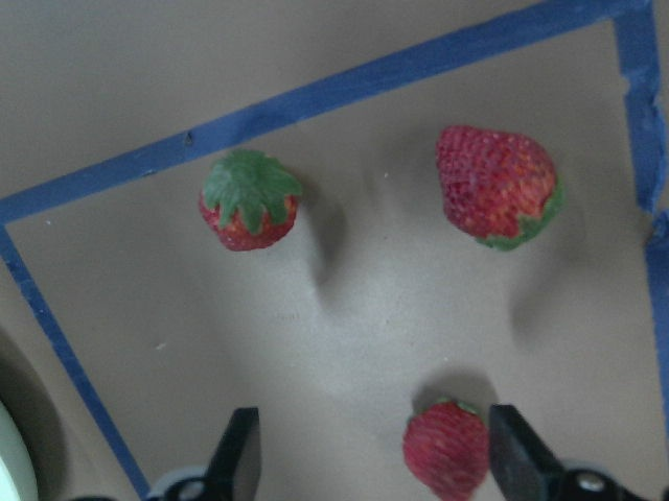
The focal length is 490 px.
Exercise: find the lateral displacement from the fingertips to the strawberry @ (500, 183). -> About 3.1 centimeters to the right, I think.
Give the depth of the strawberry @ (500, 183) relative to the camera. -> Depth: 12.5 centimeters.
